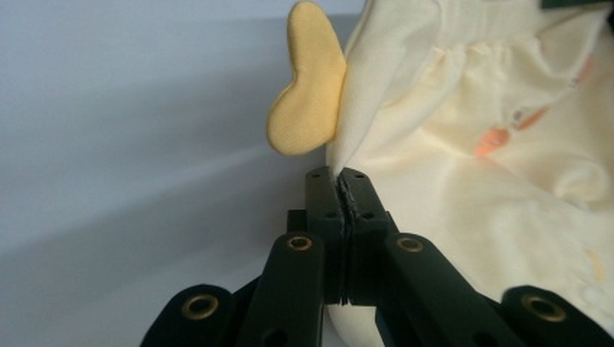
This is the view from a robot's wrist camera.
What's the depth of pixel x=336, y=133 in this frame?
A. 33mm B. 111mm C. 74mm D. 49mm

B. 111mm

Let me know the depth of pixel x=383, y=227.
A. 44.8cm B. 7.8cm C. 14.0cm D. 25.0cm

B. 7.8cm

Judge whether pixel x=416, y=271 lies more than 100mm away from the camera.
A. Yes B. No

B. No

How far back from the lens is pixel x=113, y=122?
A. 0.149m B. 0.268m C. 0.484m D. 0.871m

A. 0.149m

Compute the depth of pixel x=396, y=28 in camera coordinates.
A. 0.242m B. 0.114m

B. 0.114m

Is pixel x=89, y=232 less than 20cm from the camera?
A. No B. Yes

B. Yes

